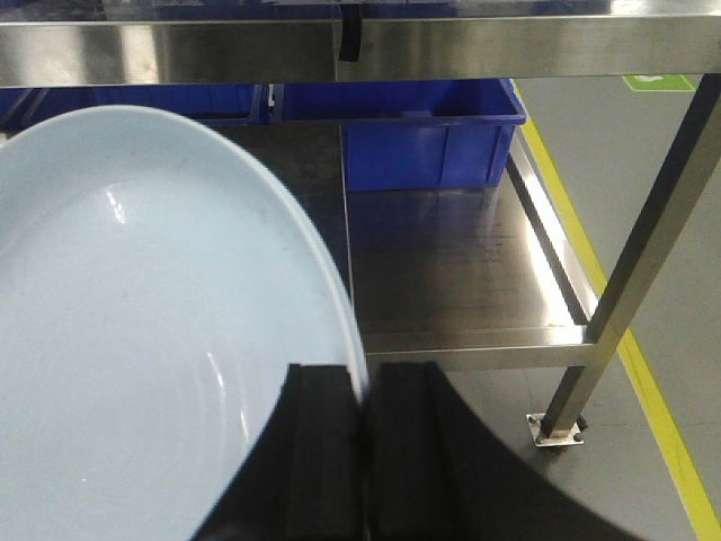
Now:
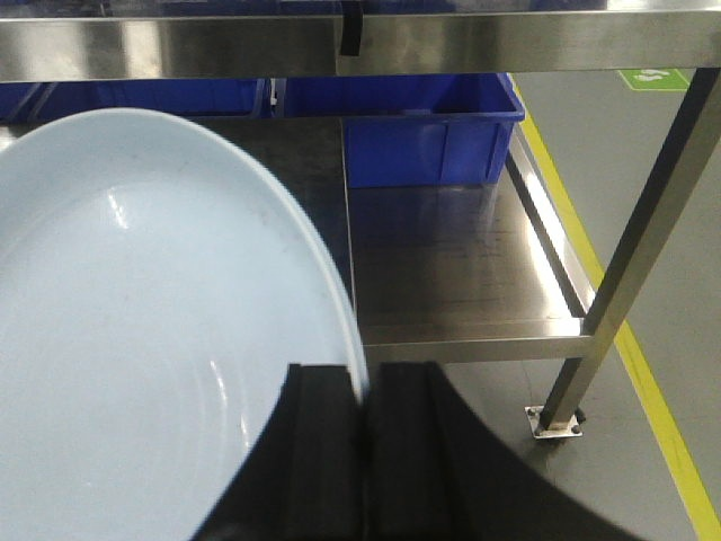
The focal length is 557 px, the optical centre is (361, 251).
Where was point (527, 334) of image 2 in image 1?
[529, 341]
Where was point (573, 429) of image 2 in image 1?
[575, 437]
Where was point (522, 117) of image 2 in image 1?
[523, 120]
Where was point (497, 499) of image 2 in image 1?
on the gripper
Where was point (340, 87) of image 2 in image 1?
[340, 90]
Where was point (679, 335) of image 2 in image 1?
[682, 340]
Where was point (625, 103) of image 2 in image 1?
[626, 105]
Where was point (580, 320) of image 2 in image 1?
[583, 328]
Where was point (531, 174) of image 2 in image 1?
[531, 175]
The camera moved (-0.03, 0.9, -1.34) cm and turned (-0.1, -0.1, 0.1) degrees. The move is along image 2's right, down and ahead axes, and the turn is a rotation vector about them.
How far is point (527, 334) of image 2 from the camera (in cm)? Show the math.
Same point in image 1: (529, 341)
Lens distortion: small
Without the rotation = (529, 341) rotated by (0.1, 0.1, -0.1) degrees = (530, 340)
Shift in y = 340 - 334 = 6 px, too small to triangulate
Estimated depth ~ 91.2 cm
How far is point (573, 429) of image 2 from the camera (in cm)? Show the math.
Same point in image 1: (575, 437)
Lens distortion: small
Without the rotation = (575, 437) rotated by (0.1, 0.1, -0.1) degrees = (576, 436)
Shift in y = 436 - 429 = 7 px, too small to triangulate
Estimated depth ~ 113.1 cm
